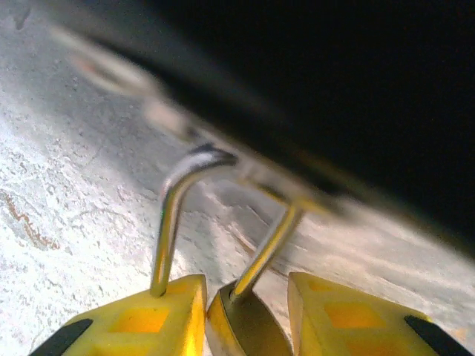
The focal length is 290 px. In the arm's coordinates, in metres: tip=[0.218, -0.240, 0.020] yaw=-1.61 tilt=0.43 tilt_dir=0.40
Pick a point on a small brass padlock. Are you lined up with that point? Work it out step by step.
Small brass padlock: at (249, 329)
Spot straight below the gripper: (245, 287)
Offset right in the image ≈ 0.003 m
Offset up in the image ≈ -0.006 m
Image right, in the arm's axes = (cos(yaw), sin(yaw)) = (cos(-1.61), sin(-1.61)) = (-0.039, -0.999)
Image up, in the arm's axes = (-sin(yaw), cos(yaw)) = (0.999, -0.039)
Move = offset right · image right + offset up · image up = 0.003 · (-0.039, -0.999) + (-0.006) · (0.999, -0.039) = (-0.006, -0.003) m
New position = tip + move = (0.218, -0.240) + (-0.006, -0.003) = (0.212, -0.243) m
Length of the move = √((-0.006)² + (-0.003)²) = 0.007 m
Lined up (within 0.02 m)? 0.007 < 0.02, so yes
